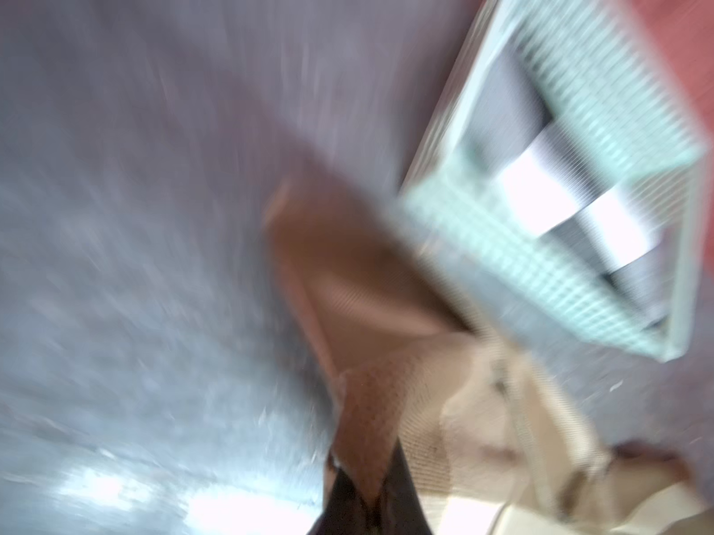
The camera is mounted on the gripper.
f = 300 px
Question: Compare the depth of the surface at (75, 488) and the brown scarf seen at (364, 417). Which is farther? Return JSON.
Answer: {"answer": "surface at (75, 488)"}

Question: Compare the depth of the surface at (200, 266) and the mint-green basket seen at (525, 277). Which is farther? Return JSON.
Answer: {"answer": "mint-green basket seen at (525, 277)"}

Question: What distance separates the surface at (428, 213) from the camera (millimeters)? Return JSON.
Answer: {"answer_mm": 281}

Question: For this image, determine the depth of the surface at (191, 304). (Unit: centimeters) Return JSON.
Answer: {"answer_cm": 21.0}

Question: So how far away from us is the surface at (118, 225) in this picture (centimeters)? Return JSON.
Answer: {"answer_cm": 19.7}

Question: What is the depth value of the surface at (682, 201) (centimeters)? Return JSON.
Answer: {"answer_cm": 34.7}

